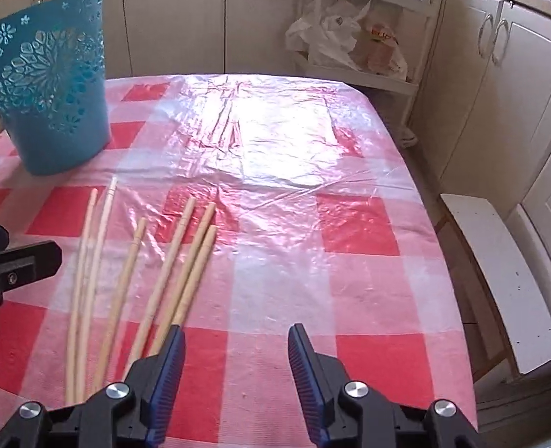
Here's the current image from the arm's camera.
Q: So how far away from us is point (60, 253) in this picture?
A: 4.9 in
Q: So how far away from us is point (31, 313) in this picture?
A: 5.1 in
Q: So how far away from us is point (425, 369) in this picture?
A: 5.3 in
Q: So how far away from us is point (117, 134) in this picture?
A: 10.6 in
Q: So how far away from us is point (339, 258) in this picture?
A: 7.3 in
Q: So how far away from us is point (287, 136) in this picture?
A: 11.1 in
